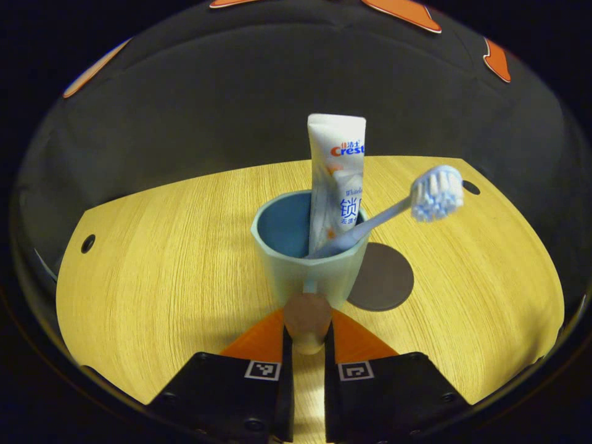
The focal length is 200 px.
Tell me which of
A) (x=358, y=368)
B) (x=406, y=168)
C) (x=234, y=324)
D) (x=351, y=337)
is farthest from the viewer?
(x=406, y=168)

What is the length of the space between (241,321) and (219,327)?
3.3 centimetres

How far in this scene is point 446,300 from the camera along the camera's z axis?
0.680ft

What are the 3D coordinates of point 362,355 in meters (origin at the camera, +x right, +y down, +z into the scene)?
(0.033, 0.075, 0.072)

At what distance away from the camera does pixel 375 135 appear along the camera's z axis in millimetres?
373

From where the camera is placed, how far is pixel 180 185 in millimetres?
387

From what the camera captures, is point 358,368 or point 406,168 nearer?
point 358,368

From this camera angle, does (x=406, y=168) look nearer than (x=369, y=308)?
No

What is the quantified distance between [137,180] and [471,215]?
77.2 centimetres

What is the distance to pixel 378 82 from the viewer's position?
0.263 meters

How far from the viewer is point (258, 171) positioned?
39.5cm

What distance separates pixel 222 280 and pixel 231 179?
23.2cm

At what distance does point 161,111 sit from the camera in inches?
9.30

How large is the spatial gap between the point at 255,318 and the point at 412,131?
0.513 metres

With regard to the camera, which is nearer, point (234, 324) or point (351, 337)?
point (351, 337)

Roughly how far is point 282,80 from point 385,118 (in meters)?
0.228

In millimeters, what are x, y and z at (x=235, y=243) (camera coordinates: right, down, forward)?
(-96, 39, 303)

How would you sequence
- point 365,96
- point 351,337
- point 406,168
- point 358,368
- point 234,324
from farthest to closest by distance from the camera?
point 406,168
point 365,96
point 234,324
point 351,337
point 358,368

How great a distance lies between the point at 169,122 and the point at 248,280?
34.4cm

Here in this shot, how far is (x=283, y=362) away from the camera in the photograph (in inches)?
2.72

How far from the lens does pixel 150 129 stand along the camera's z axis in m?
0.257

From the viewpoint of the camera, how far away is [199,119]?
28.1cm

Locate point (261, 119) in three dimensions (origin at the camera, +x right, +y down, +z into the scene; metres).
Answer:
(-0.065, -0.213, 0.312)
